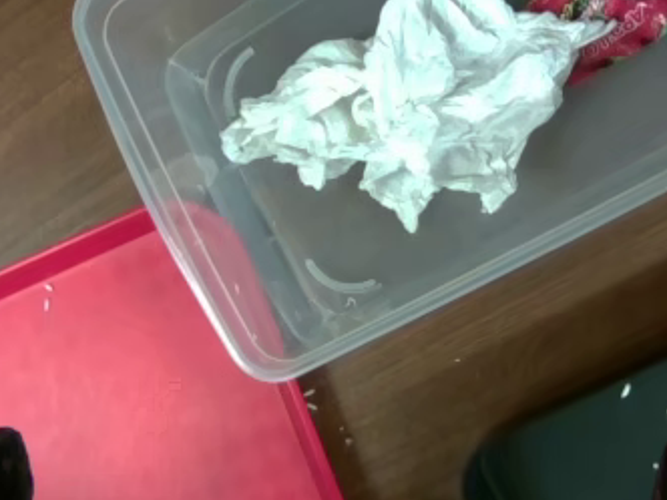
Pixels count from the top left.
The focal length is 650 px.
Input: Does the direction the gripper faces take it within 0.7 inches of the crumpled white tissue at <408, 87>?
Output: no
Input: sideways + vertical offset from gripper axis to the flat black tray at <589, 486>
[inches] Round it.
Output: right 5 inches, down 7 inches
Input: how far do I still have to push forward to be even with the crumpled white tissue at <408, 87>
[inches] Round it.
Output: 9 inches
